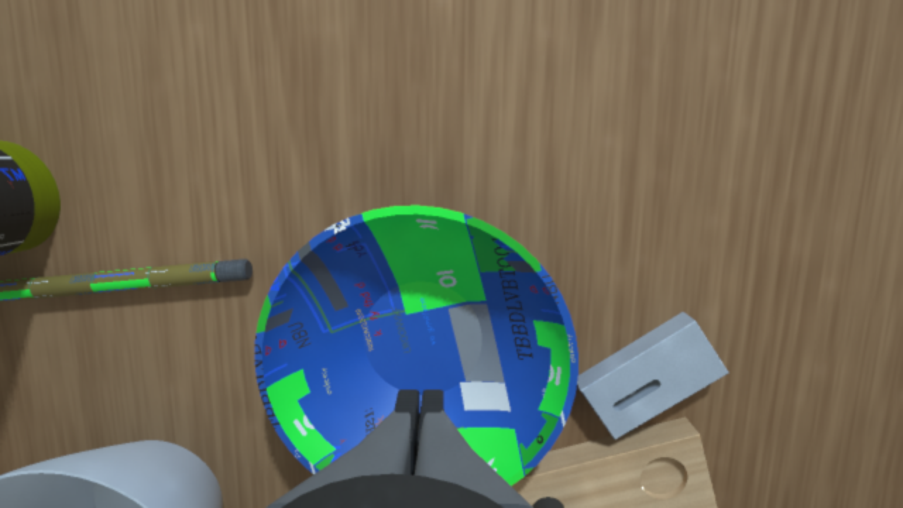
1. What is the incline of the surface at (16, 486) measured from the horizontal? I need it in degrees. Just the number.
70
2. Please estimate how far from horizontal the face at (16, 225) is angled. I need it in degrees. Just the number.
90
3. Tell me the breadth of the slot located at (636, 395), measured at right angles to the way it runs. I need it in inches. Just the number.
0.2
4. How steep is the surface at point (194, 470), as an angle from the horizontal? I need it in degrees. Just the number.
66
